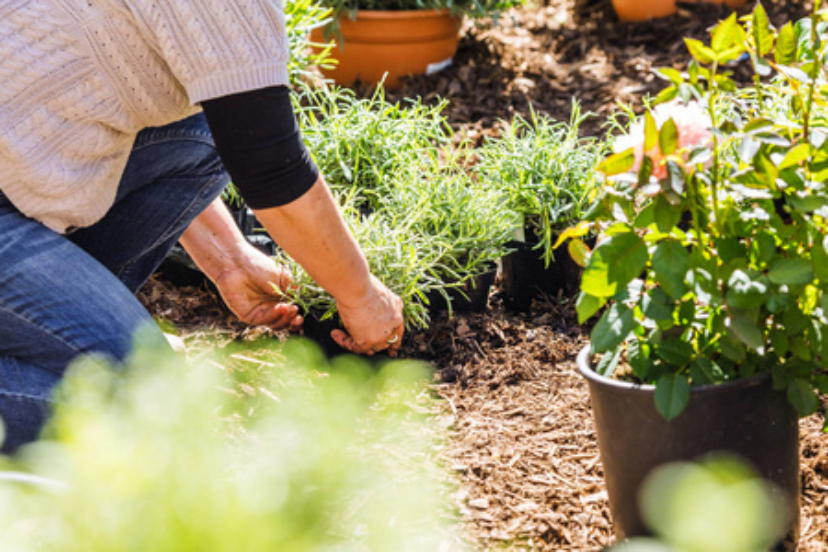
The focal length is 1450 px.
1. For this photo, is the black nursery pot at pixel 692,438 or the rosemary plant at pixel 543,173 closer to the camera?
the black nursery pot
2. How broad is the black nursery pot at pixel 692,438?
0.22 meters
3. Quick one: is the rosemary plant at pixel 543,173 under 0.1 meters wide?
no
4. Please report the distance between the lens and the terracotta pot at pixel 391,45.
3.43 meters
